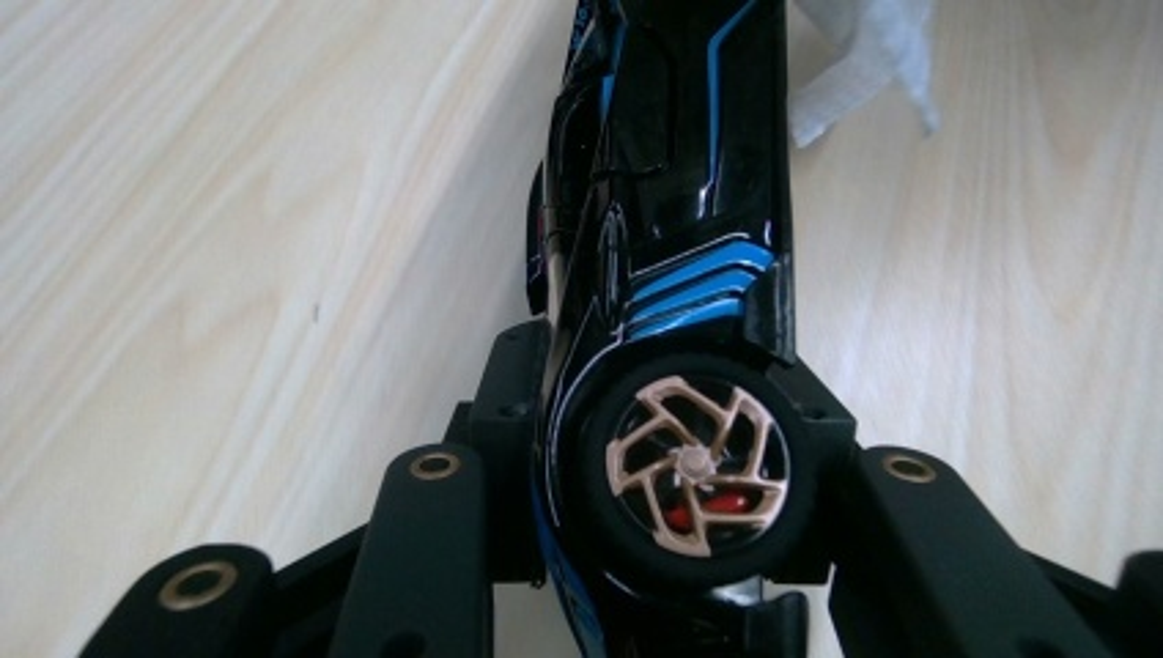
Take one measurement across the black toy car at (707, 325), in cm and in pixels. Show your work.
Real size ≈ 3.2 cm
Edges: (551, 330), (792, 323)
Size in the image = √((792 - 551)² + (330 - 323)²) = 241 px
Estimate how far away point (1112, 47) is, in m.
0.15
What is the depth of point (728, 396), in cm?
7.2
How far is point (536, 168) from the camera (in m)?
0.15
